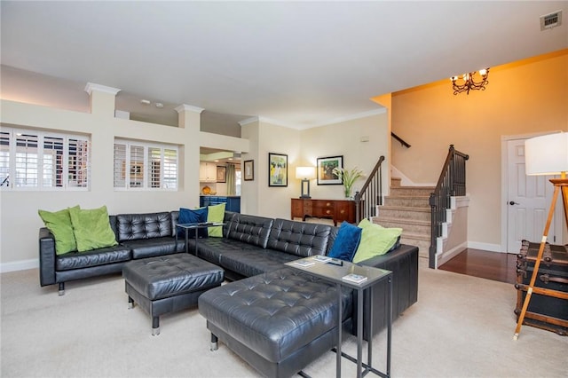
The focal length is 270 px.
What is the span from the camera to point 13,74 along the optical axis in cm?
402

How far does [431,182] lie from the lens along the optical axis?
19.6 feet

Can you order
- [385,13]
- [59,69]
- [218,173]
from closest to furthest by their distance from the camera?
[385,13]
[59,69]
[218,173]

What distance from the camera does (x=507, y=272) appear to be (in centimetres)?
382

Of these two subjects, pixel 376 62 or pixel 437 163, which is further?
pixel 437 163

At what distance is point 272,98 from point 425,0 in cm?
294

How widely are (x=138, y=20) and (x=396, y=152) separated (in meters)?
5.76

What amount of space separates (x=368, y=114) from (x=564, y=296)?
434cm

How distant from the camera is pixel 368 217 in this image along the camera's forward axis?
536 centimetres

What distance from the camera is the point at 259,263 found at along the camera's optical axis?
280 centimetres

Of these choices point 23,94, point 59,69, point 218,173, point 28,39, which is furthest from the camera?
point 218,173

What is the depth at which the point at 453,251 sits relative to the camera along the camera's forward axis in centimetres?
477

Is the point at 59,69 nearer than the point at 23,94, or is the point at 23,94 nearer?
the point at 59,69

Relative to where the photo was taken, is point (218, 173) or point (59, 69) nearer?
point (59, 69)

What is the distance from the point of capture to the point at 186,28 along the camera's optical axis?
2775 mm

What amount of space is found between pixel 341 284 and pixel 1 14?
12.6ft

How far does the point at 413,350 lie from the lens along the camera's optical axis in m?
2.01

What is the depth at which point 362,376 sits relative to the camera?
1593mm

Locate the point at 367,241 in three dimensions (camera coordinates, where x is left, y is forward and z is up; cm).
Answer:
(-75, 243, -47)

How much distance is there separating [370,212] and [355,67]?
283cm

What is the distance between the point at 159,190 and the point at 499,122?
6.59 meters

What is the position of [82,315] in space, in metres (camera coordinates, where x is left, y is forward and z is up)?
(1.88, 2.54, -1.18)

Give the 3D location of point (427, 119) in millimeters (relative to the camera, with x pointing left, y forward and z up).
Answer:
(-3169, 6031, 1541)
